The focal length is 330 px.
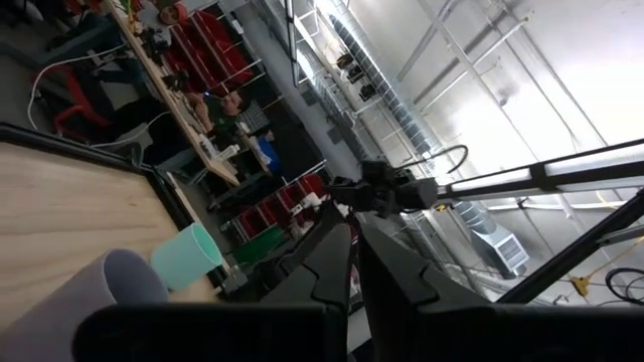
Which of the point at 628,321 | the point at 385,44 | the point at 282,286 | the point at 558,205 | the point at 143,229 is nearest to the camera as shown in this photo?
the point at 628,321

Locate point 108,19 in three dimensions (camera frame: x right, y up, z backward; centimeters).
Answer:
(-150.4, 114.4, -224.1)

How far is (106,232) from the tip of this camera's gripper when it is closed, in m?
0.491

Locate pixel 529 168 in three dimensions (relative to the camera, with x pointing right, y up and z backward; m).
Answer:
(1.153, 0.087, -1.813)

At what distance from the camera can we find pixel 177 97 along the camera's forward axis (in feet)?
7.249

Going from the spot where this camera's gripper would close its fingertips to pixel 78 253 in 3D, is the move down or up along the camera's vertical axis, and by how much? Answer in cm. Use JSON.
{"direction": "down", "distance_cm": 6.7}

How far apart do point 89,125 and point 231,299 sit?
6.699ft

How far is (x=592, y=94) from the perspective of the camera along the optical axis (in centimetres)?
184.3

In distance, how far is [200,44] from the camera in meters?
3.795

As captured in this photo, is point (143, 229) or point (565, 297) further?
point (565, 297)

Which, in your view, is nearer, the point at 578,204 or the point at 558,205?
the point at 578,204

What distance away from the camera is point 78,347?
1.40 inches

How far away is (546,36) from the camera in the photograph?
6.245 feet

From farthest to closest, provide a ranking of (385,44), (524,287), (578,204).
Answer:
(385,44) → (578,204) → (524,287)

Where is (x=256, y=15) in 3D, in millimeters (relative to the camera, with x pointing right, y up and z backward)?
(-944, 2333, -4484)

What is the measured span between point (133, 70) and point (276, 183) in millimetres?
1800

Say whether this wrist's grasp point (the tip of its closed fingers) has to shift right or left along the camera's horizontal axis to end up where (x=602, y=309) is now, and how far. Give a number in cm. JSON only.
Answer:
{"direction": "right", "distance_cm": 2.0}

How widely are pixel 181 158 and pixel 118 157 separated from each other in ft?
5.300

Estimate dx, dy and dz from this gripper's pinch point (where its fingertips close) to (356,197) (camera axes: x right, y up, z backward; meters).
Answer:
(0.055, -0.008, -0.547)

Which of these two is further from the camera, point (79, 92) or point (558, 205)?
point (558, 205)

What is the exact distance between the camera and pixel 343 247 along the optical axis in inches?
3.32

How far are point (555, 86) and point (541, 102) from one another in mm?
174

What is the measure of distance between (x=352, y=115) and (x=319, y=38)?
42.25 inches

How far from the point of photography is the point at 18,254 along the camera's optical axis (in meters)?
0.320

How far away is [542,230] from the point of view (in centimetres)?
288.1

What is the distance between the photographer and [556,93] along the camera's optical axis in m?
2.014

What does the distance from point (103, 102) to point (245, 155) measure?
160.7 cm
